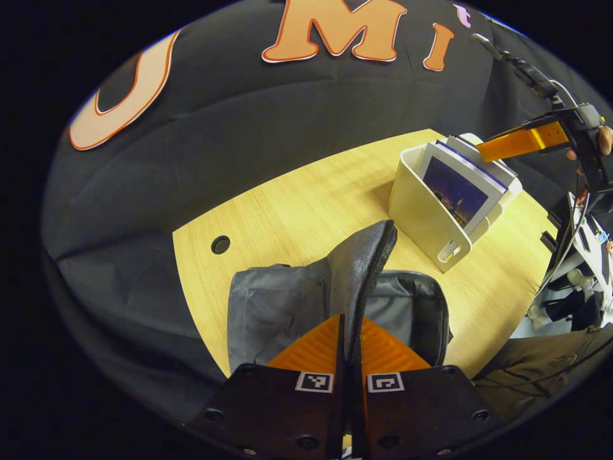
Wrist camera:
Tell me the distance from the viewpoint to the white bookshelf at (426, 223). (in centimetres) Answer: About 36.1 centimetres.
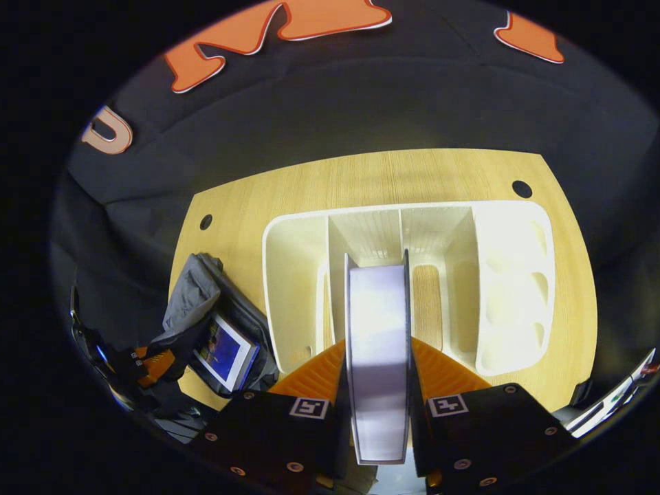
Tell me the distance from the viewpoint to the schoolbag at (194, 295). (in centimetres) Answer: About 44.7 centimetres.
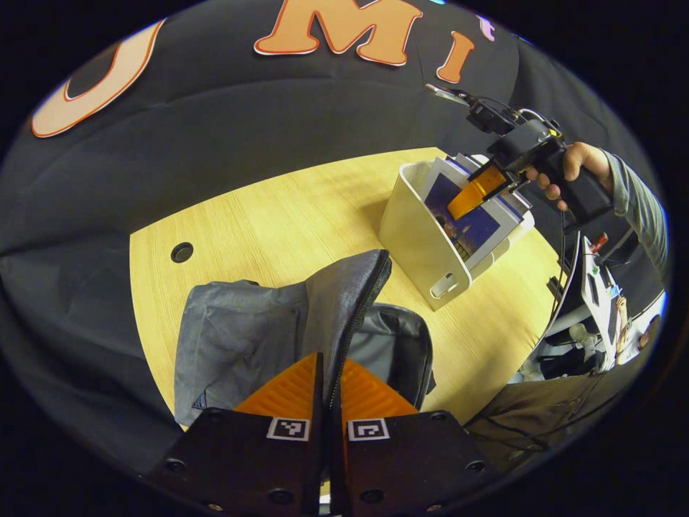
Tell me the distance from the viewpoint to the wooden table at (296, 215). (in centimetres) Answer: About 50.7 centimetres.
